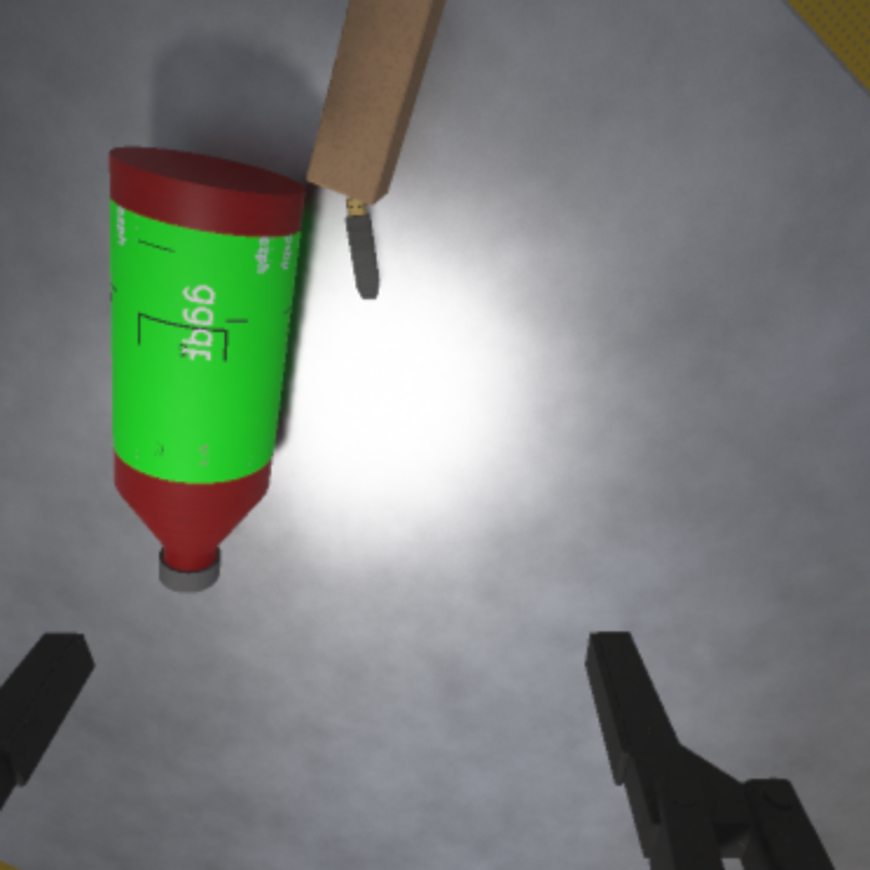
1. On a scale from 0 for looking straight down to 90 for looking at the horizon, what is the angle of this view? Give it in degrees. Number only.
27
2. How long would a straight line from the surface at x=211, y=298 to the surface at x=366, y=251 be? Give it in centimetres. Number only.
7.7
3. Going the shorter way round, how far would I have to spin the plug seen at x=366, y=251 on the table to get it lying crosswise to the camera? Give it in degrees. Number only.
84
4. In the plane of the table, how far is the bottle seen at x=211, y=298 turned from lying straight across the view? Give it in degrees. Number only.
77
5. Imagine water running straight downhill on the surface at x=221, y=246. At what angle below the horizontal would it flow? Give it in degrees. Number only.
28
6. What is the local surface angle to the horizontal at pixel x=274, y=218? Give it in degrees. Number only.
61
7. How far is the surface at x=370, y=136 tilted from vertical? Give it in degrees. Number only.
90
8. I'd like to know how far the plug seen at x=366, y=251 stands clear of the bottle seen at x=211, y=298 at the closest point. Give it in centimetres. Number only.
2.1
